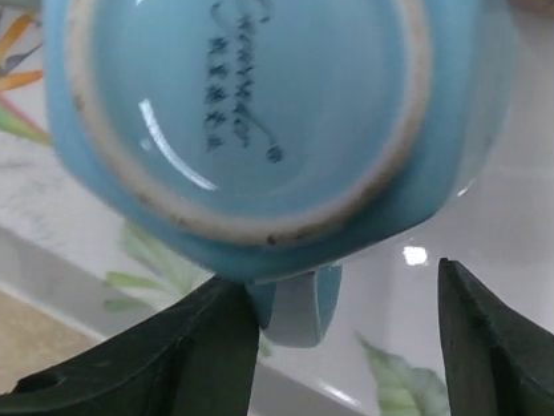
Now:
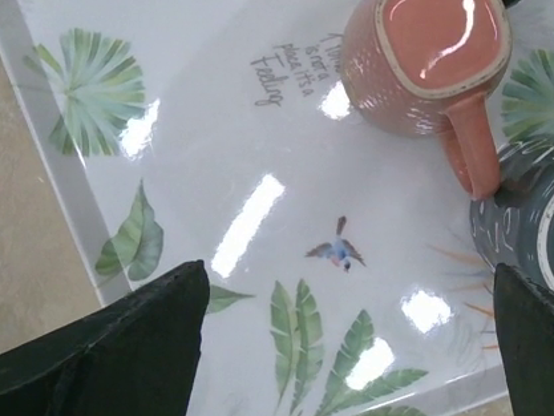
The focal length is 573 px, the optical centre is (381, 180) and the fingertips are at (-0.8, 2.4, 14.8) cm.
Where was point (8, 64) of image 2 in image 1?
[91, 329]
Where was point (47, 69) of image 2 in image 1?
[140, 295]
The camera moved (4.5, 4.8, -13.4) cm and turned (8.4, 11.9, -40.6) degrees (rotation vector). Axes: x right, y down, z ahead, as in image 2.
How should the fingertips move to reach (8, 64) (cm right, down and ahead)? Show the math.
Same point in image 1: (91, 329)
Lens distortion: small
Without the rotation = (91, 329) rotated by (-8.4, -11.9, 40.6) degrees = (-145, 129)
Disparity in x = -145 - 8 = -153 px
Pixels from centre = -145 - 381 = -526 px
Depth = (focal length * move right - pixels from centre * move ahead) / disparity = (573 * 4.5 - (-526) * (-13.4)) / (-153) = (2578.5 - 7048.4) / (-153) = -4469.9 / (-153) = 29.2 cm
Right of the camera ≈ -19.2 cm
Down from the camera ≈ -6.0 cm
Offset = (right, down, depth) - fingertips = (-19.2, -6.0, 29.2) - (-0.8, 2.4, 14.8) = (-18.4, -8.4, 14.4) cm
If I closed now, would that point be between the fingertips? no
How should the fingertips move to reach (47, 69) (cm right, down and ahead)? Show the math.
Same point in image 1: (140, 295)
Lens distortion: small
Without the rotation = (140, 295) rotated by (-8.4, -11.9, 40.6) degrees = (-64, 138)
Disparity in x = -64 - 47 = -111 px
Pixels from centre = -64 - 381 = -445 px
Depth = (focal length * move right - pixels from centre * move ahead) / disparity = (573 * 4.5 - (-445) * (-13.4)) / (-111) = (2578.5 - 5963) / (-111) = -3384.5 / (-111) = 30.5 cm
Right of the camera ≈ -18.0 cm
Down from the camera ≈ -6.0 cm
Offset = (right, down, depth) - fingertips = (-18.0, -6.0, 30.5) - (-0.8, 2.4, 14.8) = (-17.2, -8.4, 15.7) cm
If I closed now, would that point be between the fingertips? no
